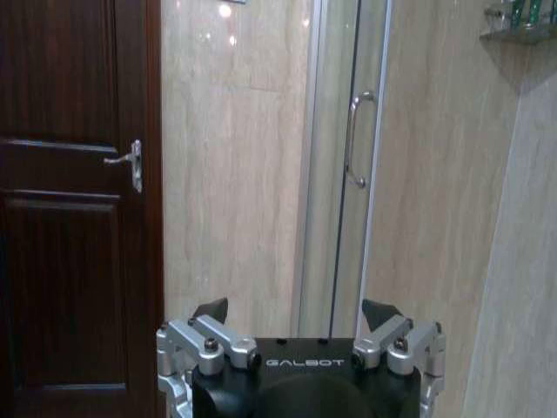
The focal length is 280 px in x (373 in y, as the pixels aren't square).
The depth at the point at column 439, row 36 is 106.9 centimeters.
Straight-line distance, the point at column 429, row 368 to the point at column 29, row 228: 138.0 centimeters.
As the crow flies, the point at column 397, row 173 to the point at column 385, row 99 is 23.1 centimeters.
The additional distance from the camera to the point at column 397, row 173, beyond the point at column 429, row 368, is 99.2 centimeters.
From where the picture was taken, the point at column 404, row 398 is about 11.3 centimeters away.
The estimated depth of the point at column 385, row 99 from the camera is 106.7 centimeters.
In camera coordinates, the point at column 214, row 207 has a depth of 104.3 centimeters.
